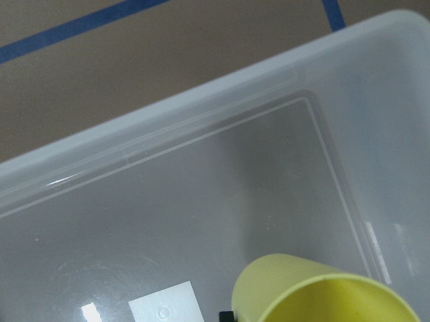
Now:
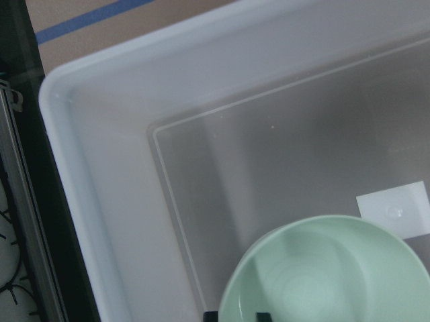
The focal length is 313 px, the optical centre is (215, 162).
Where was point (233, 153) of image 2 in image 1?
[1, 269]
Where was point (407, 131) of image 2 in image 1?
[172, 235]
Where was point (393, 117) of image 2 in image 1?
[158, 222]
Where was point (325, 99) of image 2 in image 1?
[90, 208]
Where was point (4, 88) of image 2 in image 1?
out of view
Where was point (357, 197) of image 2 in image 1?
[131, 302]
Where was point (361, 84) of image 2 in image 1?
[125, 190]
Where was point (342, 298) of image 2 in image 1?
out of view
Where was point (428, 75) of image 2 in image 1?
[189, 179]
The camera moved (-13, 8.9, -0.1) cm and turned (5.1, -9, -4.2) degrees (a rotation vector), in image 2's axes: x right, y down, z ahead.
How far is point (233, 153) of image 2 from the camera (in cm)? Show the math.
Same point in image 1: (1, 269)
Lens distortion: small
With the camera's turn undone = (1, 269) rotated by (-5.1, 9, 4.2) degrees = (54, 276)
Disparity in x = 54 - 233 = -179 px
Pixels from centre = 54 - 215 = -161 px
Depth = (focal length * move right - pixels from centre * move ahead) / disparity = (313 * (-13) - (-161) * (-0.1)) / (-179) = (-4069 - 16.1) / (-179) = -4085.1 / (-179) = 22.8 cm
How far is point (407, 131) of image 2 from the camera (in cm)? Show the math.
Same point in image 1: (172, 235)
Lens distortion: small
With the camera's turn undone = (172, 235) rotated by (-5.1, 9, 4.2) degrees = (215, 263)
Disparity in x = 215 - 407 = -192 px
Pixels from centre = 215 - 215 = 0 px
Depth = (focal length * move right - pixels from centre * move ahead) / disparity = (313 * (-13) - 0 * (-0.1)) / (-192) = (-4069 - 0) / (-192) = -4069 / (-192) = 21.2 cm
